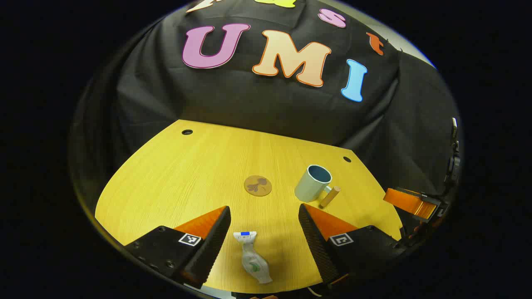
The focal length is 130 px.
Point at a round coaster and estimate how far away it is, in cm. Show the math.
Location: (257, 185)
Opposite edges: (244, 181), (271, 190)
Apparent span = √((271 - 244)² + (190 - 181)²) = 28 px
True span ≈ 8.0 cm
Depth = focal length × true span / apparent span = 130 × 8.0 / 28 = 37.1 cm
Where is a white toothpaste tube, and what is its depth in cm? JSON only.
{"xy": [242, 237], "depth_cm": 21.5}
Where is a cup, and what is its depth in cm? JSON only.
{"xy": [313, 183], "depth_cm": 29.6}
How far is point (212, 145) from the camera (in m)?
0.482
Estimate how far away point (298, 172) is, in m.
0.457
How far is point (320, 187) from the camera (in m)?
0.294
